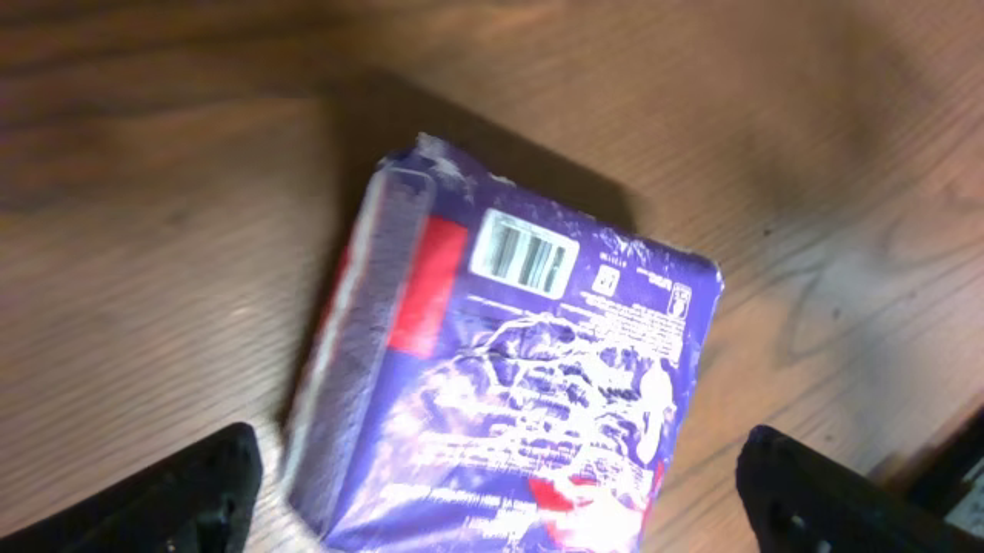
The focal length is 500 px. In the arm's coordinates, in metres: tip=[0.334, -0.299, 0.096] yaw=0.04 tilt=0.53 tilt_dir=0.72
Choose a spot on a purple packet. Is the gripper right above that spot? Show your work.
Purple packet: pixel (497, 389)
Going straight down, the gripper lands at: (422, 381)
Gap right in the image ~ 0.022 m
Gap up in the image ~ -0.005 m
Image right, in the arm's axes = (cos(yaw), sin(yaw)) = (cos(0.04), sin(0.04)) = (0.999, 0.040)
Image up, in the arm's axes = (-sin(yaw), cos(yaw)) = (-0.040, 0.999)
Move = gap right * image right + gap up * image up = 0.022 * (0.999, 0.040) + (-0.005) * (-0.040, 0.999) = (0.022, -0.004) m
New position = tip + move = (0.334, -0.299) + (0.022, -0.004) = (0.356, -0.303) m
Distance to move = sqrt(0.022**2 + (-0.004)**2) = 0.022 m
Lined up (within 0.02 m)? 0.022 >= 0.02, so no
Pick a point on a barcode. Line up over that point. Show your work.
Barcode: pixel (525, 254)
Going straight down, the gripper lands at: (422, 381)
Gap right in the image ~ 0.030 m
Gap up in the image ~ 0.034 m
Image right, in the arm's axes = (cos(yaw), sin(yaw)) = (cos(0.04), sin(0.04)) = (0.999, 0.040)
Image up, in the arm's axes = (-sin(yaw), cos(yaw)) = (-0.040, 0.999)
Move = gap right * image right + gap up * image up = 0.030 * (0.999, 0.040) + 0.034 * (-0.040, 0.999) = (0.029, 0.035) m
New position = tip + move = (0.334, -0.299) + (0.029, 0.035) = (0.363, -0.264) m
Distance to move = sqrt(0.029**2 + 0.035**2) = 0.045 m
Lined up before the move (within 0.02 m)? 0.045 >= 0.02, so no
